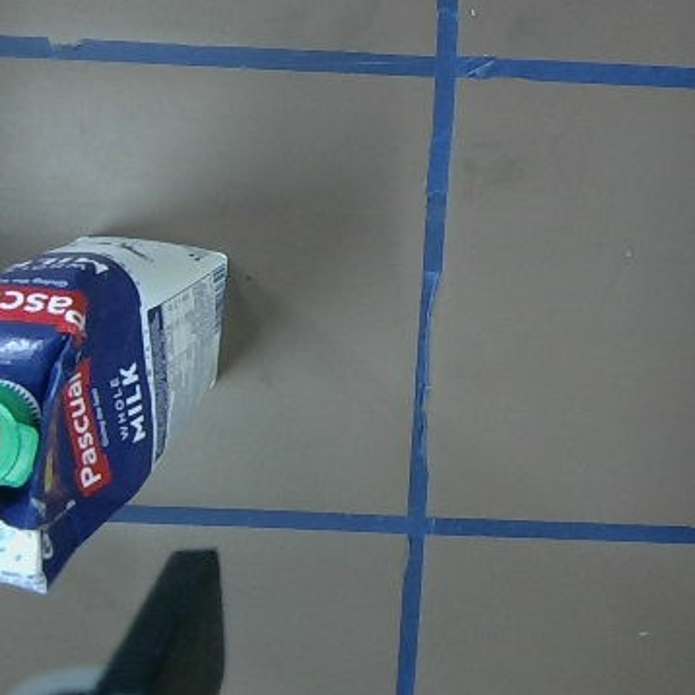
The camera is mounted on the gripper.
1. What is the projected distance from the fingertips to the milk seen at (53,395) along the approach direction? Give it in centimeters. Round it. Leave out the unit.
11
